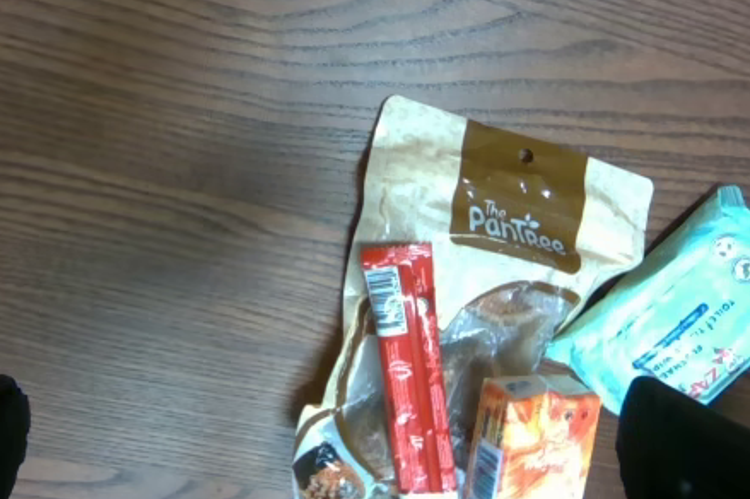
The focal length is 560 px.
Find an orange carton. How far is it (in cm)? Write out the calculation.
Pixel: (535, 433)
Opposite edges: (474, 442), (590, 454)
Apparent size = √((590 − 474)² + (454 − 442)²) = 117 px
True size ≈ 5.3 cm
Distance from the camera = focal length × true size / apparent size = 560 × 5.3 / 117 = 25.4 cm
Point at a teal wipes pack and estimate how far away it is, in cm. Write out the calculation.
Pixel: (725, 287)
Opposite edges: (639, 267), (738, 373)
Apparent size = √((738 − 639)² + (373 − 267)²) = 145 px
True size ≈ 8.1 cm
Distance from the camera = focal length × true size / apparent size = 560 × 8.1 / 145 = 31.3 cm
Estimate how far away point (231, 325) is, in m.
0.287
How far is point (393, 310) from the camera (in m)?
0.260
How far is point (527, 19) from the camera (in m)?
0.268
